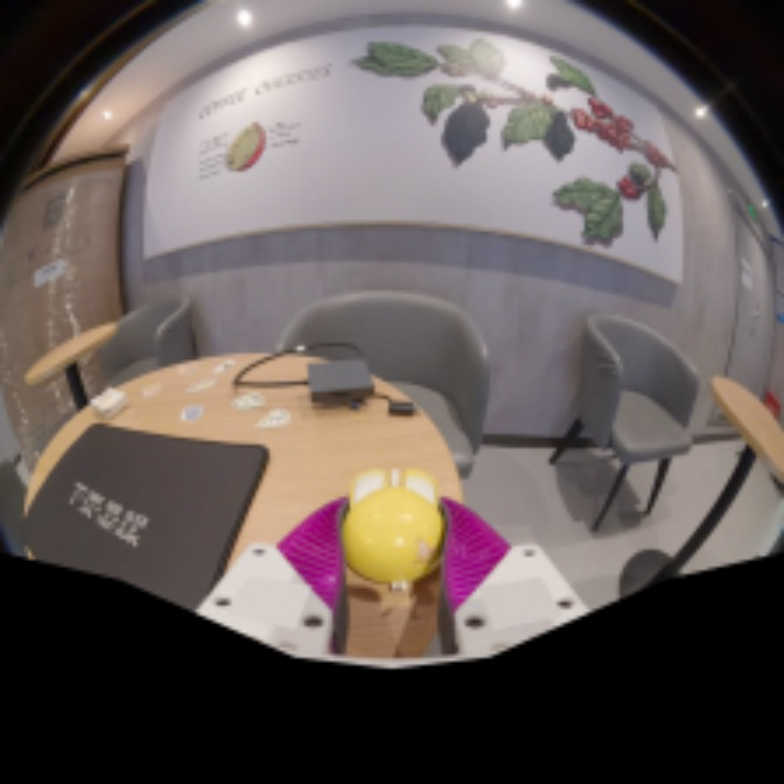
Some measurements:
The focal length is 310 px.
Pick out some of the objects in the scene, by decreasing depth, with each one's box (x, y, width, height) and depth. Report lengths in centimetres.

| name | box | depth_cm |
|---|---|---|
| gray chair | [98, 298, 98, 87] | 132.0 |
| gray chair | [550, 315, 150, 213] | 119.9 |
| gray chair | [280, 290, 210, 186] | 107.8 |
| white sticker | [231, 392, 35, 18] | 34.5 |
| white sticker | [256, 410, 34, 17] | 31.7 |
| round wooden table | [28, 354, 434, 304] | 25.6 |

